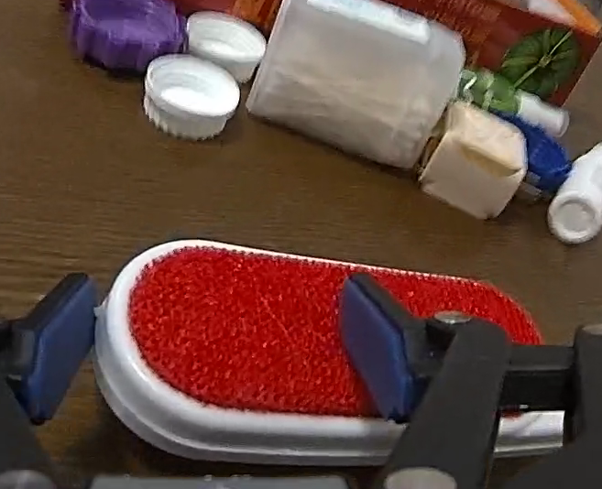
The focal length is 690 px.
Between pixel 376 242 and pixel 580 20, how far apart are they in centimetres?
25.0

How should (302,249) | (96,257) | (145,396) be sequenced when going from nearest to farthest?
(145,396) < (96,257) < (302,249)

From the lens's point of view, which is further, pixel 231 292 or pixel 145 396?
pixel 231 292

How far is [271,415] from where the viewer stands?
0.461ft

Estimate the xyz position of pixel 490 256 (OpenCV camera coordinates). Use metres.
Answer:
(0.085, 0.007, 0.302)

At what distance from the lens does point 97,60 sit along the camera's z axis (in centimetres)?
29.5

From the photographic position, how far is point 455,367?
3.76 inches

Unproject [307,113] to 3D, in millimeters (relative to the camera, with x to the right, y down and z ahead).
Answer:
(3, -58, 299)

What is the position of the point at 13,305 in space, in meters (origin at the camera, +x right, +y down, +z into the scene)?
(-0.085, 0.020, 0.192)

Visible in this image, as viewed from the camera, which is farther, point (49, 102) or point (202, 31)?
point (202, 31)

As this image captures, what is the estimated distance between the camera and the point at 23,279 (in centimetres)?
20.0

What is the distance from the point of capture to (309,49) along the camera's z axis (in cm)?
28.0

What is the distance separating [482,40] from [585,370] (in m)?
0.321

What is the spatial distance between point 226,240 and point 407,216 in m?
0.091

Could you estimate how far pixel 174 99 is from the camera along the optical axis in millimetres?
273

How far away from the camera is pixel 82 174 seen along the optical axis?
242 millimetres

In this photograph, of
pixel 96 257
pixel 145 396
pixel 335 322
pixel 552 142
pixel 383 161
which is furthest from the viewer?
pixel 552 142

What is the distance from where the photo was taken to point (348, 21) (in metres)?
0.274

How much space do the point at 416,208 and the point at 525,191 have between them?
0.074 metres

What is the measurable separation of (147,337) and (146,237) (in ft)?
0.313

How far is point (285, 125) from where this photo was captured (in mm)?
309

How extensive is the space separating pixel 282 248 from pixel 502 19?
8.31 inches

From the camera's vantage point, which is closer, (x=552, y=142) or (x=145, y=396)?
(x=145, y=396)
